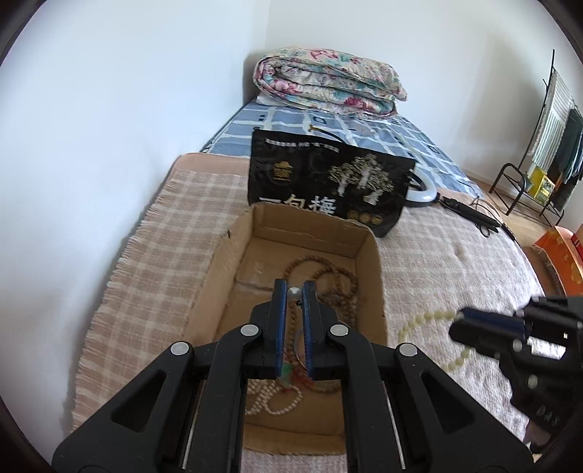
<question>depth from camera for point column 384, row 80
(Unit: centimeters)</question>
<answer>I'd say 80.5 centimeters.</answer>
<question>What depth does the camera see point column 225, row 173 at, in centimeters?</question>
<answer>It's roughly 44.2 centimeters from the lens.</answer>
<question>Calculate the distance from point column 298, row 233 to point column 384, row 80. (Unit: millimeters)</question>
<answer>946 millimeters or so.</answer>
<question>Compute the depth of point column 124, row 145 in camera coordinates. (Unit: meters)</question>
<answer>The depth is 0.255 meters.</answer>
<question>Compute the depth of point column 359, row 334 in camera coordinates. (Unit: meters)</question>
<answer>Roughly 0.076 meters.</answer>
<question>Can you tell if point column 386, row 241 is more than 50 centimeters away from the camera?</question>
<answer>No</answer>
